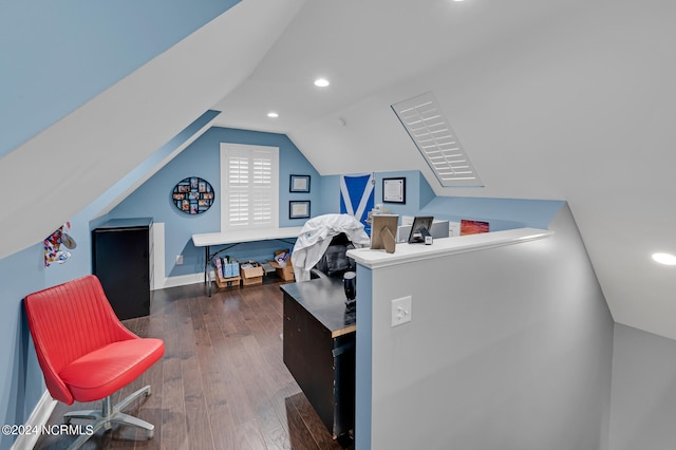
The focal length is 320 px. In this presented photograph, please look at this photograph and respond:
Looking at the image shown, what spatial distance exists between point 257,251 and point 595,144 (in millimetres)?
4654

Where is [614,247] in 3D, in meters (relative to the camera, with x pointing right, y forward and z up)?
(2.26, 2.58, -0.19)

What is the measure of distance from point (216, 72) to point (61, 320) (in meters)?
1.80

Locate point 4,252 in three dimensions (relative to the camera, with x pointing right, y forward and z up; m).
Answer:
(-1.50, 1.43, -0.13)

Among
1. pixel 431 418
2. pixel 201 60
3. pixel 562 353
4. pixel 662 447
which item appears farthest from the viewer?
pixel 662 447

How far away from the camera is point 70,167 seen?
3.14 ft

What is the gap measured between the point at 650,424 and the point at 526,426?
1.91m

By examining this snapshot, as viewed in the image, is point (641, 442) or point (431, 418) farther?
point (641, 442)

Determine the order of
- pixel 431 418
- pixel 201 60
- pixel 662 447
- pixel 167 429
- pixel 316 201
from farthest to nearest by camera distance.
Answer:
pixel 316 201, pixel 662 447, pixel 167 429, pixel 431 418, pixel 201 60

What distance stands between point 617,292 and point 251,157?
4974 mm

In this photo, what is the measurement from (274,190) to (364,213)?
1.74m

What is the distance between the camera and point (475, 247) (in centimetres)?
177

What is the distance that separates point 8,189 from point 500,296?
7.29 feet

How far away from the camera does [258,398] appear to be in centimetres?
237

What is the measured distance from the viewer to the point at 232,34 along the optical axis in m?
1.24

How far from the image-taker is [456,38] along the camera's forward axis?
6.36 feet

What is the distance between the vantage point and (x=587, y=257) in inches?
111

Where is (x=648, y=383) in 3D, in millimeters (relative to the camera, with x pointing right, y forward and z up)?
(2997, 3055, -1537)

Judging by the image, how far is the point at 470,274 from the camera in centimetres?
178

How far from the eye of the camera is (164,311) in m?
3.93

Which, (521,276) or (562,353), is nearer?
(521,276)

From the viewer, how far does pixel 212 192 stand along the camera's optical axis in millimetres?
5016

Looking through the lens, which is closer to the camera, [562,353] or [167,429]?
[167,429]
